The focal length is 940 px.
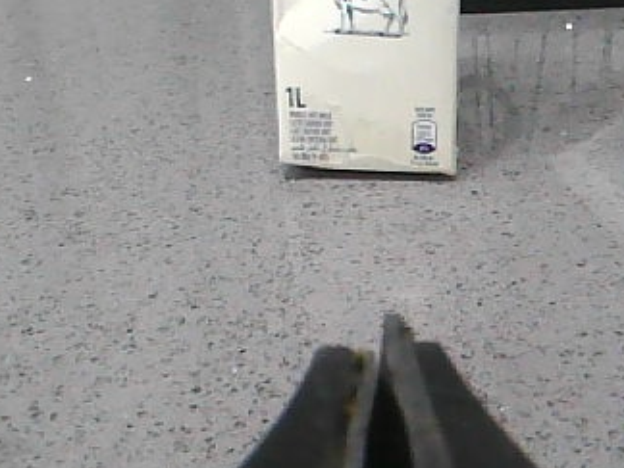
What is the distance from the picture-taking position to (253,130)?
0.447m

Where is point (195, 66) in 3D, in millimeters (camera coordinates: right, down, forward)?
(-65, -94, 530)

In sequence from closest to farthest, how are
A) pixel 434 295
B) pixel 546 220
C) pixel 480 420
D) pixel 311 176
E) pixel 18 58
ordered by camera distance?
pixel 480 420
pixel 434 295
pixel 546 220
pixel 311 176
pixel 18 58

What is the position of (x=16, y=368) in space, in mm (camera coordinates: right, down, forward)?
(-90, 41, 299)

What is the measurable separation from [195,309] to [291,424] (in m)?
0.226

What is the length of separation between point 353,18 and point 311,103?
39 mm

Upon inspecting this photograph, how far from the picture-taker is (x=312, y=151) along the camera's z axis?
38.8cm

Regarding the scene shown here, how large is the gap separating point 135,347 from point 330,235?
0.290 feet

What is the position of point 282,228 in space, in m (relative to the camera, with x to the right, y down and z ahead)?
(-0.011, -0.002, 0.363)

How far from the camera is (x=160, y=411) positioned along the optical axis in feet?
0.909

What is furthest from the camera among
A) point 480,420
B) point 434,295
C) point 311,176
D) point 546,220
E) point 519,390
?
point 311,176

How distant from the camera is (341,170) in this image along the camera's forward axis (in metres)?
0.404

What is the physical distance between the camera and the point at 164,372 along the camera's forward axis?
0.957 feet

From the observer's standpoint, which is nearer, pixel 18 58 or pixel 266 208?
pixel 266 208

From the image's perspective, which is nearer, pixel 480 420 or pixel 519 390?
pixel 480 420

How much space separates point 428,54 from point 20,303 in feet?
0.568

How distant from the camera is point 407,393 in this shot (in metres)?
0.103

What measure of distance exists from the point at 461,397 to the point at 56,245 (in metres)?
0.285

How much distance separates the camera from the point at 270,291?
32.6cm

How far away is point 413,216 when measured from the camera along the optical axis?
366 millimetres

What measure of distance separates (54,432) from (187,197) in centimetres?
13.9

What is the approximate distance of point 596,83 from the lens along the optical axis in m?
0.472

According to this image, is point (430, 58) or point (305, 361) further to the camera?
point (430, 58)
